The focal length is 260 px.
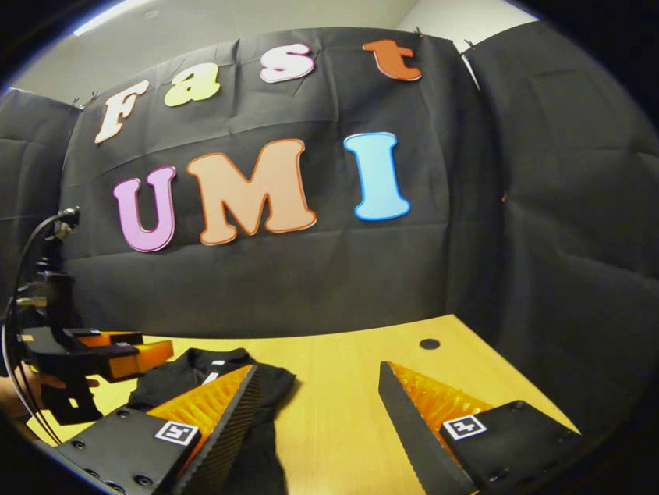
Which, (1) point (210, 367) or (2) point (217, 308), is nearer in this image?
(1) point (210, 367)

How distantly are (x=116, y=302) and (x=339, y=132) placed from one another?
1.080 m

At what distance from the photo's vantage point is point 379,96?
708mm

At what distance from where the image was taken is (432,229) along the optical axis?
2.475 feet

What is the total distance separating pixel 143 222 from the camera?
0.714 metres

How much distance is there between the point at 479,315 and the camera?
0.803m

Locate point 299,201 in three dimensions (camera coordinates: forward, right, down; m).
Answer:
(0.738, -0.084, -0.156)

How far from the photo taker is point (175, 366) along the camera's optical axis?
1.655 feet

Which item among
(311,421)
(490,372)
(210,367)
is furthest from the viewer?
(210,367)

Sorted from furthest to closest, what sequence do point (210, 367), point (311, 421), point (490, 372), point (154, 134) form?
point (154, 134) → point (210, 367) → point (490, 372) → point (311, 421)

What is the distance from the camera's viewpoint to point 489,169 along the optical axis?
0.732 meters

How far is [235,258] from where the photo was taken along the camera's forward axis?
0.744m

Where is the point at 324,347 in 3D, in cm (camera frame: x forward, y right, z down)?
(63.8, -1.1, 30.1)

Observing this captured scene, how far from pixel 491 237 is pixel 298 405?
820mm

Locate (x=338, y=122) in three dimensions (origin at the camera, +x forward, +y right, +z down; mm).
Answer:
(720, 34, -444)

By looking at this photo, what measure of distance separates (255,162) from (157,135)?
420 millimetres

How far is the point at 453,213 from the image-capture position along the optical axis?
74.7cm

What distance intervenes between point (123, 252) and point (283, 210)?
0.627 metres

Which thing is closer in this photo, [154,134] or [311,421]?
[311,421]

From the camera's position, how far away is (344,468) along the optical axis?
0.762 feet

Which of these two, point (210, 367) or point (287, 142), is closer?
point (210, 367)

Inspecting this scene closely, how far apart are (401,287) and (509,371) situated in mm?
446

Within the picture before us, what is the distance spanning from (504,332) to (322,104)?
1133 mm
